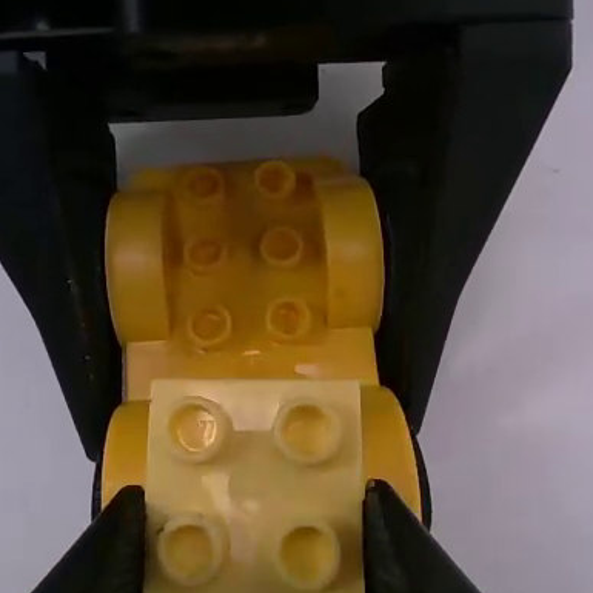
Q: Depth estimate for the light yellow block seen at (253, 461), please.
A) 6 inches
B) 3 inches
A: B)
